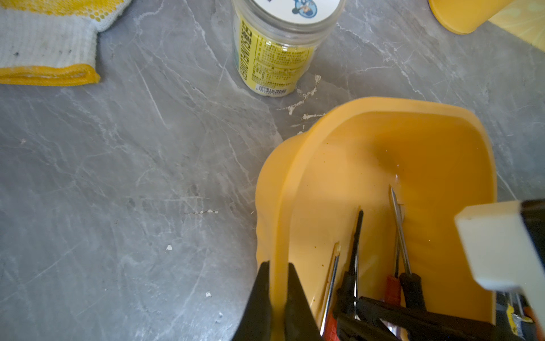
I'd like to know the distance between the spot at 378,160 and the spot at 189,29. In cm, please. Digits only.
Answer:
22.2
depth from camera for the spot at 222,287
In cm, please. Digits only.
Answer:
16.1
How far do you reckon the spot at 214,170 is from the spot at 268,18 (cm)? Digits only.
Answer:
11.7
the depth at the spot at 71,143 (cm)? Digits only.
Answer:
15.3
